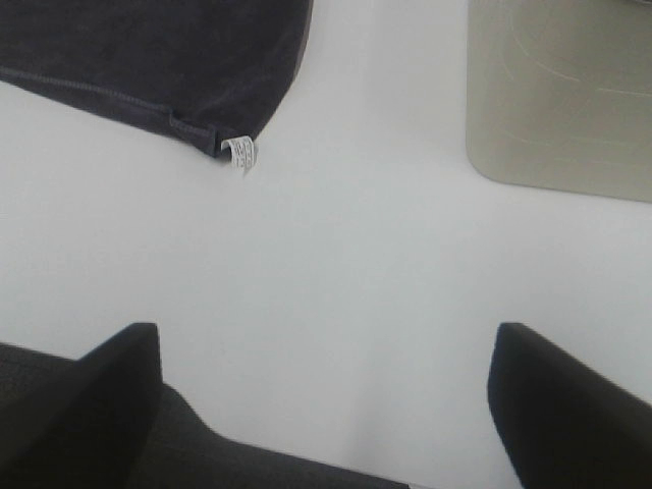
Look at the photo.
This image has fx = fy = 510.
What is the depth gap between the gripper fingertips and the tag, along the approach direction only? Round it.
12 inches
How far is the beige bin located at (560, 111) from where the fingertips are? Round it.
10 inches
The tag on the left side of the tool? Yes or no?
yes
